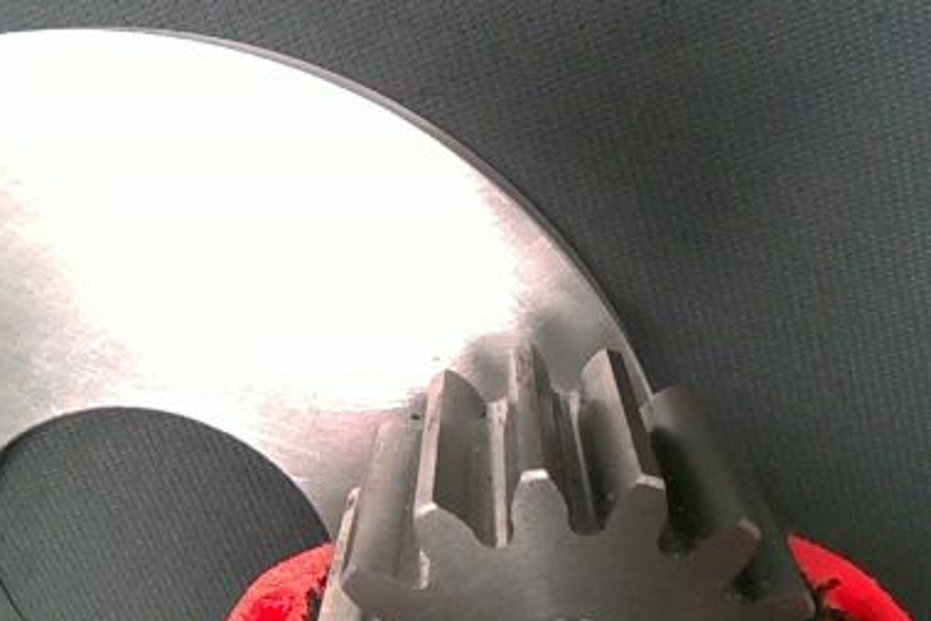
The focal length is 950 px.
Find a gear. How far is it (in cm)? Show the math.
Position in the image: (561, 614)
Edge pixels: (323, 608), (811, 608)
Apparent size = 811 - 323 = 488 px
Real size ≈ 3.9 cm
Depth = focal length * real size / apparent size = 950 * 3.9 / 488 = 7.6 cm
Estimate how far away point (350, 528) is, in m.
0.080
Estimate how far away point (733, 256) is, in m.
0.106
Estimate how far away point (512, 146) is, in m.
0.103
